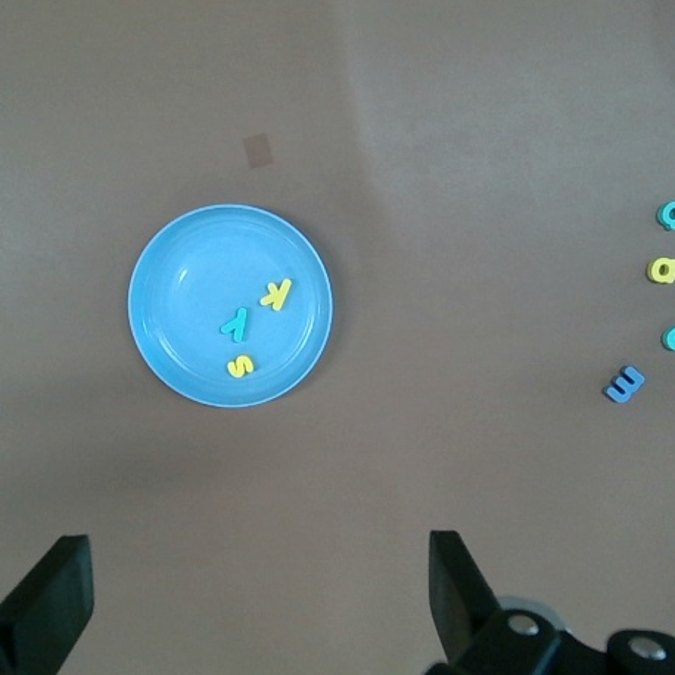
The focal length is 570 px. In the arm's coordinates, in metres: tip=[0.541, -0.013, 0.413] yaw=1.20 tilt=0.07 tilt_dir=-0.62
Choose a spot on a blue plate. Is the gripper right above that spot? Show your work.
Blue plate: at (164, 285)
Going straight down, the gripper lands at: (296, 327)
Offset right in the picture ≈ -0.130 m
Offset up in the picture ≈ 0.045 m
Picture right, in the arm's axes = (cos(yaw), sin(yaw)) = (cos(1.20), sin(1.20)) = (0.362, 0.932)
Picture up, in the arm's axes = (-sin(yaw), cos(yaw)) = (-0.932, 0.362)
Move = offset right × picture right + offset up × picture up = -0.130 × (0.362, 0.932) + 0.045 × (-0.932, 0.362) = (-0.089, -0.105) m
New position = tip + move = (0.541, -0.013) + (-0.089, -0.105) = (0.452, -0.118) m
Distance to move = √((-0.089)² + (-0.105)²) = 0.138 m
Lined up (within 0.02 m)? 0.138 ≥ 0.02, so no
